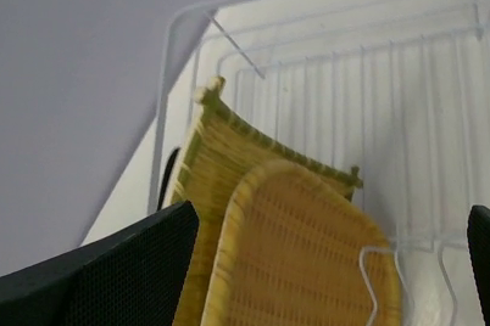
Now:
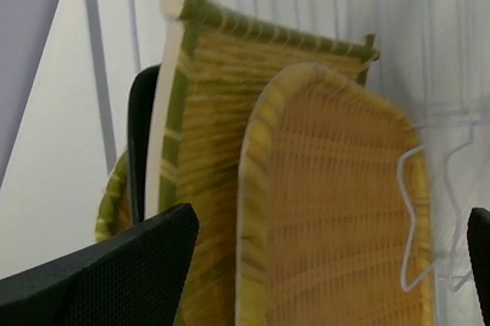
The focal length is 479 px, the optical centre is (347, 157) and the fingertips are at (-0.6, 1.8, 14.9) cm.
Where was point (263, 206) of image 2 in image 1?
[238, 233]
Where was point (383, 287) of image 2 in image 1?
out of view
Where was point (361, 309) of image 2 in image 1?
out of view
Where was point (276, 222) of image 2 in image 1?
[250, 260]
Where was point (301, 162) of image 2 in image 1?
[278, 230]
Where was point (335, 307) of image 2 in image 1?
out of view
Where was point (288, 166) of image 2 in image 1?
[266, 227]
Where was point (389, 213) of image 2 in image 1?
[360, 306]
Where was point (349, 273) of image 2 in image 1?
out of view
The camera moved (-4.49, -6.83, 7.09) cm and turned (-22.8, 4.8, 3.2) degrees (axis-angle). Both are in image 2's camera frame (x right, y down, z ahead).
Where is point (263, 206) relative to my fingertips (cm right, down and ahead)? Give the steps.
Match in image 1: (238, 233)
Lens distortion: small
Corrected for the turn = (238, 233) rotated by (22.8, -4.8, -3.2) degrees = (192, 47)
Shift in y = 47 − 206 = -159 px
Pixels from centre = 47 − 157 = -110 px
Depth = (focal length × move down − pixels from centre × move ahead) / shift = (479 × (-6.83) − (-110) × 7.09) / (-159) = (-3271.57 − (-779.9)) / (-159) = -2491.67 / (-159) = 15.7 cm
Right of the camera = (x − centre x) × depth / focal length = (263 − 347) × 15.7 / 479 = -2.8 cm
Down from the camera = (y − centre y) × depth / focal length = (206 − 157) × 15.7 / 479 = 1.6 cm
From the fingertips = (right, down, depth) − fingertips = (-2.8, 1.6, 15.7) − (-0.6, 1.8, 14.9) = (-2.2, -0.2, 0.8) cm
Between the fingers? maybe
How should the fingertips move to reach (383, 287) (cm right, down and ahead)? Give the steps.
Match in image 1: out of view, so can't triangulate
Depth by eye ≈ 27.8 cm
Right of the camera = (x − centre x) × depth / focal length = (383 − 347) × 27.8 / 479 = 2.1 cm
Down from the camera = (y − centre y) × depth / focal length = (287 − 157) × 27.8 / 479 = 7.5 cm
From the fingertips = (right, down, depth) − fingertips = (2.1, 7.5, 27.8) − (-0.6, 1.8, 14.9) = (2.7, 5.7, 12.9) cm
Between the fingers? no
